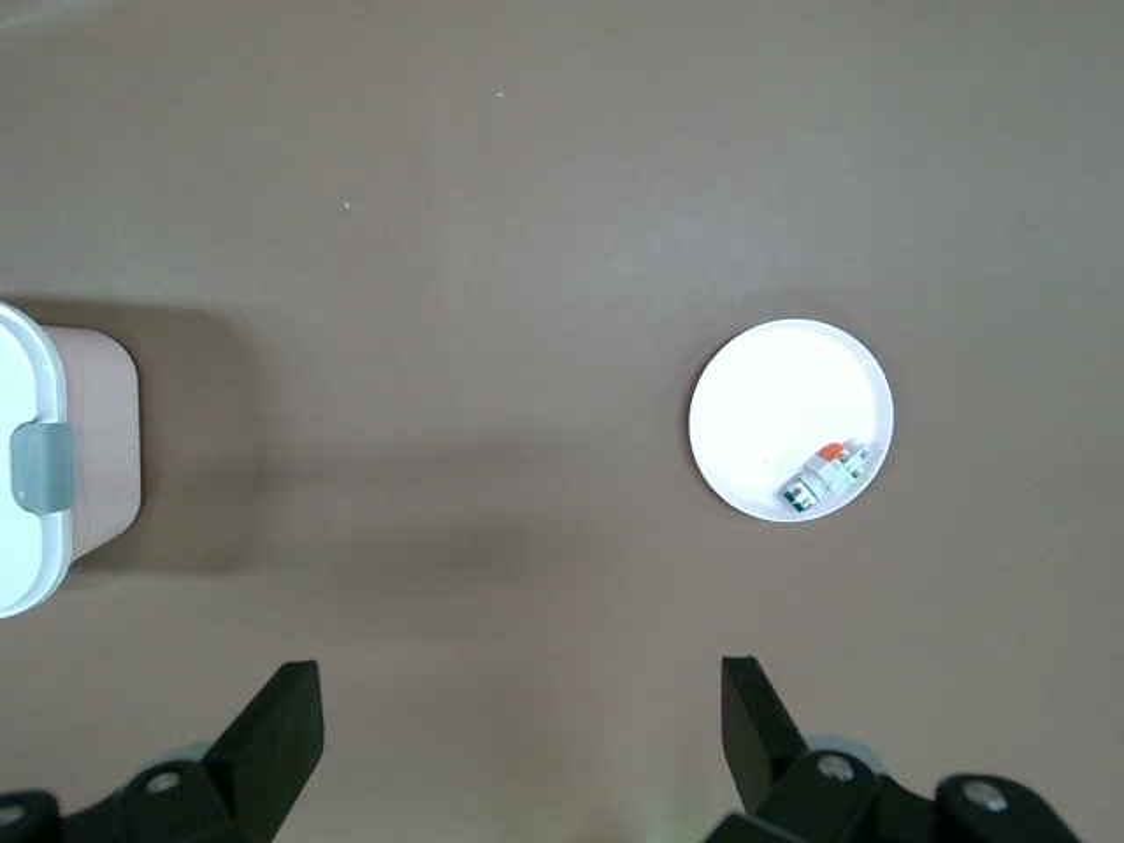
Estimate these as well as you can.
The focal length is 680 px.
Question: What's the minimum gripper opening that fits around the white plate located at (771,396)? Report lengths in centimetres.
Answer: 18.7 cm

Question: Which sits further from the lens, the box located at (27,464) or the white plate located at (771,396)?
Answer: the white plate

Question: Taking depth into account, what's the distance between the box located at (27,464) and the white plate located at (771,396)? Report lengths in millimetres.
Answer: 591 mm

